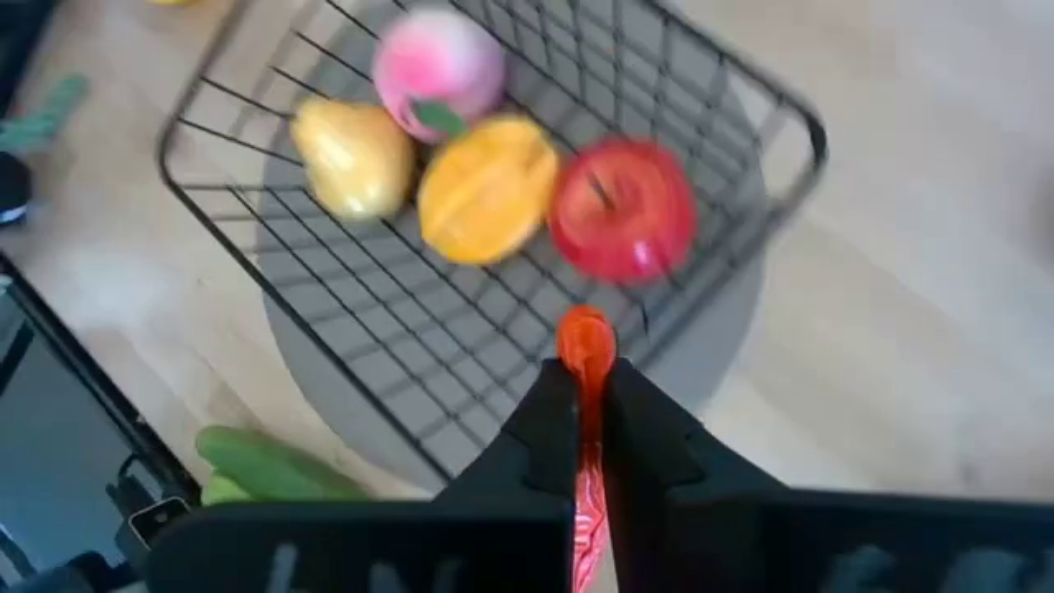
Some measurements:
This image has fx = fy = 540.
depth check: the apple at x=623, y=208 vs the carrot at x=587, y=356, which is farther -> apple
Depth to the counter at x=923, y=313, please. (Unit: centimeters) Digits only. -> 29.5
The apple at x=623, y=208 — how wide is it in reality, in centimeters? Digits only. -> 7.7
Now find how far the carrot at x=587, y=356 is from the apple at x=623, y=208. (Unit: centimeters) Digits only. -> 19.1
